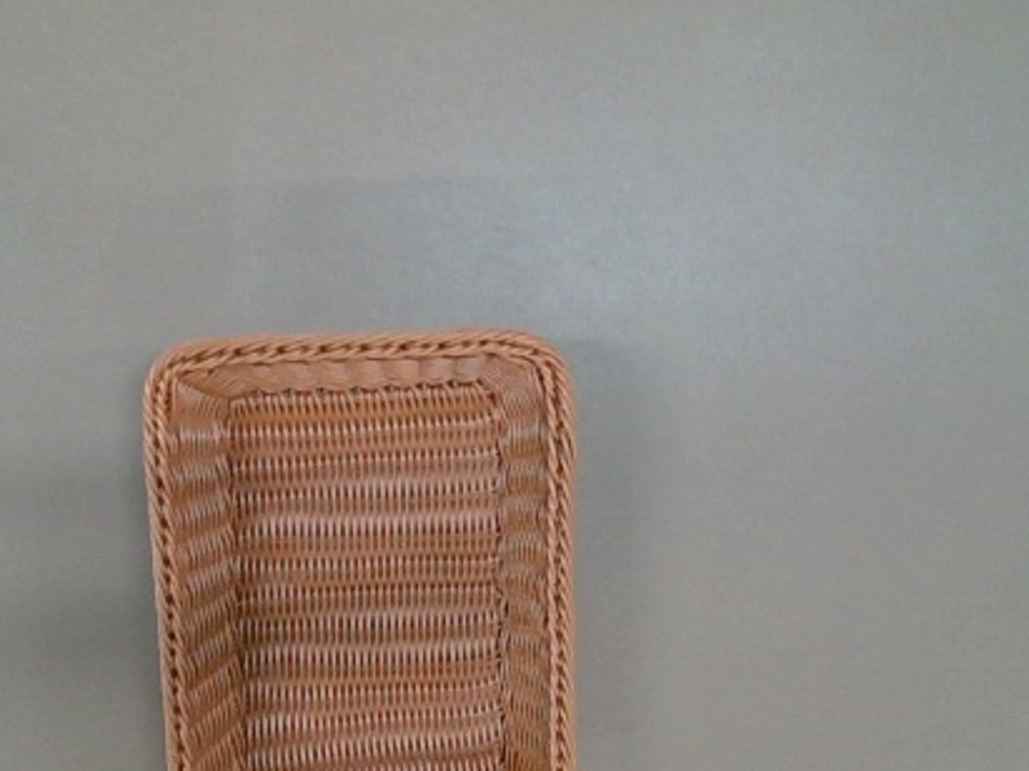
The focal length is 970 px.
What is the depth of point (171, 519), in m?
0.565
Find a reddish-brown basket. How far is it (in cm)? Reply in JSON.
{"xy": [364, 494], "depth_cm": 61.6}
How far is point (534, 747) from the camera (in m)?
0.611
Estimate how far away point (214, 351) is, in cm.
54.8
